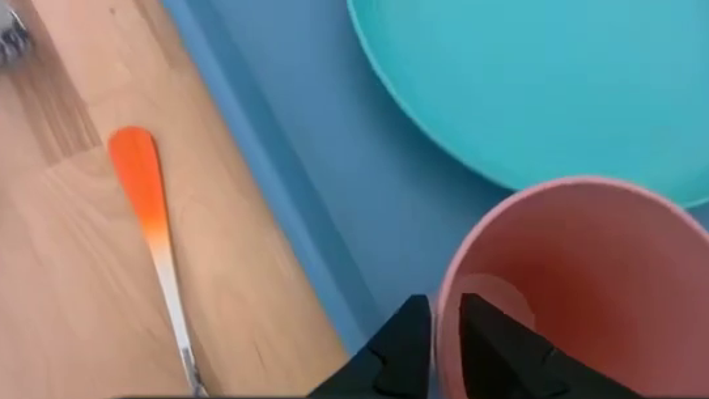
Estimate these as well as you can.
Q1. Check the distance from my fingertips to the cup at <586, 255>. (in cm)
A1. 5.4 cm.

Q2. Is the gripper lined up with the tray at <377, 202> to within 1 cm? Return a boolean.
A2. False

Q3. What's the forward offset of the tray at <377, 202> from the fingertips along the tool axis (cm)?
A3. 10.2 cm.

